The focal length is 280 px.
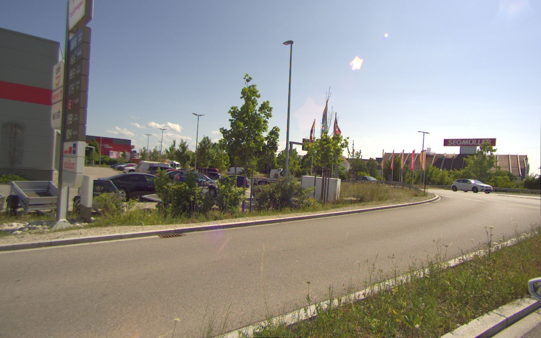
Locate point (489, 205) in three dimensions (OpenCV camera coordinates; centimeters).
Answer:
(971, 150, 1242)

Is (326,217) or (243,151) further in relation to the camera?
(243,151)

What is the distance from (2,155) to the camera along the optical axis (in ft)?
56.0

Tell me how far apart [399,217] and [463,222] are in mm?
1687

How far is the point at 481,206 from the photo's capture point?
11792mm

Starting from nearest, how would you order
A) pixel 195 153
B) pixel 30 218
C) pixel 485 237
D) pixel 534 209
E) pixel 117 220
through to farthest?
1. pixel 485 237
2. pixel 117 220
3. pixel 30 218
4. pixel 534 209
5. pixel 195 153

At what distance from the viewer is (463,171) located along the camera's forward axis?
174ft

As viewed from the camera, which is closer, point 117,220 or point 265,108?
point 117,220

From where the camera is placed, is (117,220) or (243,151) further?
(243,151)

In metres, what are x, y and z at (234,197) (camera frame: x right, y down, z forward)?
(-1.39, 0.90, 9.94)

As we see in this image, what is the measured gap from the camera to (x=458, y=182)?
31.1 m

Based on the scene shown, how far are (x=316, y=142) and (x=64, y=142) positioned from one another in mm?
10484

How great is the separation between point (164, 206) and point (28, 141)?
50.1ft

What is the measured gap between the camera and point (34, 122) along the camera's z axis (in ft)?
58.5

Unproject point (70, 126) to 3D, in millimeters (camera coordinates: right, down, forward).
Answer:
(-4964, -1054, 6808)

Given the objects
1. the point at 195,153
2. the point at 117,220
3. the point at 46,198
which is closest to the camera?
the point at 117,220

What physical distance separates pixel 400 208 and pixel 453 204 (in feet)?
11.0

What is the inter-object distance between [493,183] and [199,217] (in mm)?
63196

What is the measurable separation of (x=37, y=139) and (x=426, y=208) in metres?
22.7

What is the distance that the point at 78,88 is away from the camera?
21.6ft

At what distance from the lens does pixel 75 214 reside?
32.9ft

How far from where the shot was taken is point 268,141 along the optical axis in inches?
470

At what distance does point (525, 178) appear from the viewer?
181 feet
